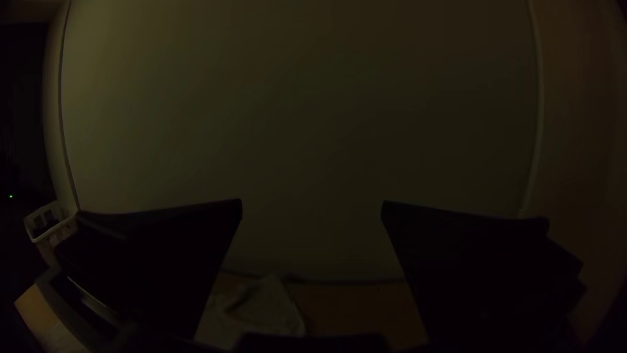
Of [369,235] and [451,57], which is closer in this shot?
[451,57]

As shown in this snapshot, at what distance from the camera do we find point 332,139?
431 mm

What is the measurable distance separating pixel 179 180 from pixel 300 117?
0.342m

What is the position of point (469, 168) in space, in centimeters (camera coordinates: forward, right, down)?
(41.7, 35.7, 4.5)

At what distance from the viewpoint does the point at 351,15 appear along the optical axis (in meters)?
0.370

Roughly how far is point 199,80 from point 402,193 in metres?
0.497

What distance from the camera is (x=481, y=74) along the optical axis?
368 mm

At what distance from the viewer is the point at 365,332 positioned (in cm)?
31.7

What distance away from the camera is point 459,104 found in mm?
390

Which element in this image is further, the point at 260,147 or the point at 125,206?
the point at 125,206

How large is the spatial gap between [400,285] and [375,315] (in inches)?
4.33

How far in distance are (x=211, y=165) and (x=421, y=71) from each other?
485mm

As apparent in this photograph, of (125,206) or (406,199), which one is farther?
(125,206)

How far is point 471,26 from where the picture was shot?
1.124 ft

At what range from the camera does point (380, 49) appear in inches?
15.03

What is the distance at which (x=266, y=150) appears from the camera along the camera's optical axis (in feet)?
1.468

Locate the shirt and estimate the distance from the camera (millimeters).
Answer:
[262, 310], 384 millimeters

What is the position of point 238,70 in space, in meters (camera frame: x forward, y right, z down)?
(0.415, -0.149, -0.157)
